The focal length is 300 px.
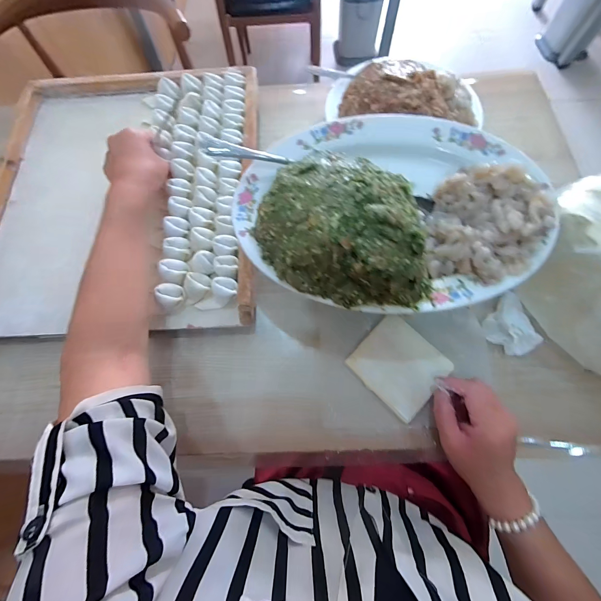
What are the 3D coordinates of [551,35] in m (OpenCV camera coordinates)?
(1.301, -1.373, 1.565)

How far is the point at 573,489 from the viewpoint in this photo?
1.025 metres

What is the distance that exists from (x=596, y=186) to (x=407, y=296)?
24.4 centimetres

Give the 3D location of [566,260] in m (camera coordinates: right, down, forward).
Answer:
(0.276, -0.042, 0.313)

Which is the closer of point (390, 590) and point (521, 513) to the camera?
point (390, 590)

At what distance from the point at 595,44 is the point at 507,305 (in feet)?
8.097

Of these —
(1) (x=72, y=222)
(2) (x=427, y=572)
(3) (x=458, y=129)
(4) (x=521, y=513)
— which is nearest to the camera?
(2) (x=427, y=572)

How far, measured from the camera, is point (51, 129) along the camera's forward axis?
495 millimetres

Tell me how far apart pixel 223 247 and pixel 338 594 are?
0.349 metres

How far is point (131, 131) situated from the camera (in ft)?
1.239

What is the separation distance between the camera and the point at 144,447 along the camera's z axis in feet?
0.756

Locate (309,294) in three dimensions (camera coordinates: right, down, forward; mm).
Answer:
(9, -6, 305)

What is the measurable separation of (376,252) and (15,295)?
477 mm

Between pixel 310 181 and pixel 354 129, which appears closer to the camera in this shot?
pixel 310 181

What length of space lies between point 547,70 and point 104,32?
2138mm

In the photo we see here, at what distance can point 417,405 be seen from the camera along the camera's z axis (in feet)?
1.167

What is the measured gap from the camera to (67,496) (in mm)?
191

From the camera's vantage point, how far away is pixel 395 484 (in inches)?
17.65

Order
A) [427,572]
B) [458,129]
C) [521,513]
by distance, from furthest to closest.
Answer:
[458,129], [521,513], [427,572]

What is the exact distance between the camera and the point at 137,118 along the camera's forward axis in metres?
0.515

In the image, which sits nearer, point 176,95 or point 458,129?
point 458,129

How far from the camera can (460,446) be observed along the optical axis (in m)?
0.308

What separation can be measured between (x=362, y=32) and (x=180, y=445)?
6.460ft
